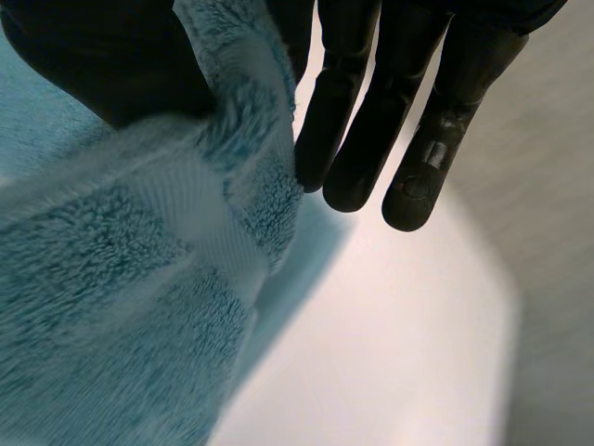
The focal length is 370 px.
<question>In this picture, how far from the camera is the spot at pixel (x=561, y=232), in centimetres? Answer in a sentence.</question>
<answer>Along the camera's viewing axis, the spot at pixel (x=561, y=232) is 56.9 cm out.</answer>
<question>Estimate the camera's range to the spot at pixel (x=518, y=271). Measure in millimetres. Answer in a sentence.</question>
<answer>The z-distance from the camera to the spot at pixel (x=518, y=271) is 615 mm.</answer>
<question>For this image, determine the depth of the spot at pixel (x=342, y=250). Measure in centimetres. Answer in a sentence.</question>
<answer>From the viewpoint of this photo, the spot at pixel (x=342, y=250) is 32.4 cm away.</answer>
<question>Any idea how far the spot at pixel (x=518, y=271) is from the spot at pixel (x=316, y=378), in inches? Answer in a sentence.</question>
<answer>Measured in 3D, the distance from the spot at pixel (x=518, y=271) to the spot at pixel (x=316, y=378) is 20.4 in.</answer>
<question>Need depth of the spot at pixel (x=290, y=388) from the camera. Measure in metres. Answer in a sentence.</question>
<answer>The z-distance from the camera to the spot at pixel (x=290, y=388) is 0.233 m.</answer>
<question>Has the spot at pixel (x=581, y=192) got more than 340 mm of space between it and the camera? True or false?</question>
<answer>true</answer>
